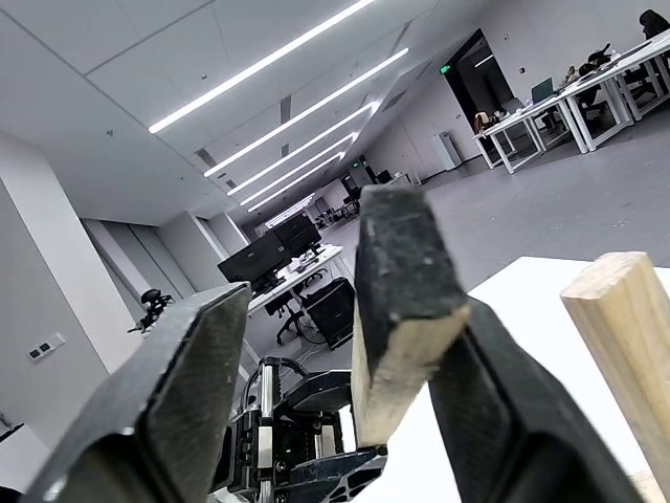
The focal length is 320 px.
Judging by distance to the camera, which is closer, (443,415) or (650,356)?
(443,415)

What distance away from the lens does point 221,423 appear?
7.6 cm

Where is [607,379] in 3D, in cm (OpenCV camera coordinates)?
(13.1, 5.1, 15.0)

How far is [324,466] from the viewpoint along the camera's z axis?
17.9 cm

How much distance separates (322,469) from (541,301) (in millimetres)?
513

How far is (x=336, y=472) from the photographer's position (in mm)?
174

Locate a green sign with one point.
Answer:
(446,69)

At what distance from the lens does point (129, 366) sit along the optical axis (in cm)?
5.9

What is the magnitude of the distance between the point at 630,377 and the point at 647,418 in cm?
2.3

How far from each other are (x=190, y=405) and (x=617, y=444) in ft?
1.284

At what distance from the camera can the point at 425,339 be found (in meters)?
0.065

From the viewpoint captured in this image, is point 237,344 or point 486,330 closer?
point 486,330

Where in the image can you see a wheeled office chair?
(286, 323)

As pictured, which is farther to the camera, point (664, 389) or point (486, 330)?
point (664, 389)

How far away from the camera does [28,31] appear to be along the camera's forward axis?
59.60 inches

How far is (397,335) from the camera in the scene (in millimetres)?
63

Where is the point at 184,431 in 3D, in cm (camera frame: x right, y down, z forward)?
(-2.9, 3.1, 6.2)

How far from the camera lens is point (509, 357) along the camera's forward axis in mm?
62

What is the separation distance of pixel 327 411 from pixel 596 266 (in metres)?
0.182
